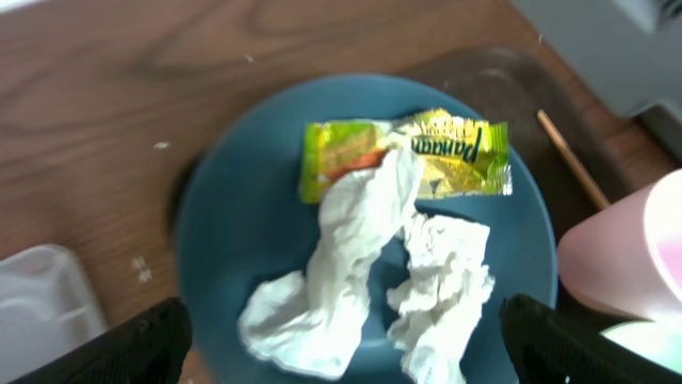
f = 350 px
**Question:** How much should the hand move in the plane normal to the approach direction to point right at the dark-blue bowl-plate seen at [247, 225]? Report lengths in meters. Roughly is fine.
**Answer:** To line the gripper up with the dark-blue bowl-plate seen at [247, 225] in its own frame, it should move 0.06 meters left and 0.04 meters down.

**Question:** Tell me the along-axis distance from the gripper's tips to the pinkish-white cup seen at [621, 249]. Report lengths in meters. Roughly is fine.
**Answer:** That'd be 0.07 meters.

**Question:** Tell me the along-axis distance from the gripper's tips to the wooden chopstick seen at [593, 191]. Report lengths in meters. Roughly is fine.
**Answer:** That'd be 0.15 meters.

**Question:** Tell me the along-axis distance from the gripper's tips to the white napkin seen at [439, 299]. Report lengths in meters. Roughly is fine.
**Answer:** That'd be 0.08 meters.

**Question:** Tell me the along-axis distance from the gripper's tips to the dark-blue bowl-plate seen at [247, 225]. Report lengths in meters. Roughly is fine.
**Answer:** That'd be 0.11 meters.

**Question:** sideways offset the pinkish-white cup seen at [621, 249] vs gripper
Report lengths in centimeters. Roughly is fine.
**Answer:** 14 centimeters right to line up with the pinkish-white cup seen at [621, 249].

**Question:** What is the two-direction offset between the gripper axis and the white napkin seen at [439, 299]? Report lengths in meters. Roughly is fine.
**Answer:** To center the white napkin seen at [439, 299] on the tool axis, the gripper moves 0.05 meters right and 0.07 meters down.

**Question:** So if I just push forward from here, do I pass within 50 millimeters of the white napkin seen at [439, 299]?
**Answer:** No

